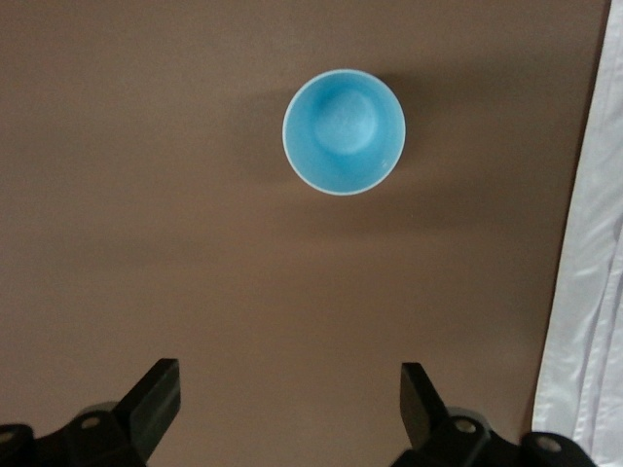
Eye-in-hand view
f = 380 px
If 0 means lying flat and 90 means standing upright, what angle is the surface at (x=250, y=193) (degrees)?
roughly 0°
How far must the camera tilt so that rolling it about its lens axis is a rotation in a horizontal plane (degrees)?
roughly 22°
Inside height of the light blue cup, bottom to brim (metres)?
roughly 0.079 m
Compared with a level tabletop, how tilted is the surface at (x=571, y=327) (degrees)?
roughly 1°
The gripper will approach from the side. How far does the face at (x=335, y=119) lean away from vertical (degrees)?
roughly 86°
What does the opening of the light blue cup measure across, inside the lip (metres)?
roughly 0.073 m
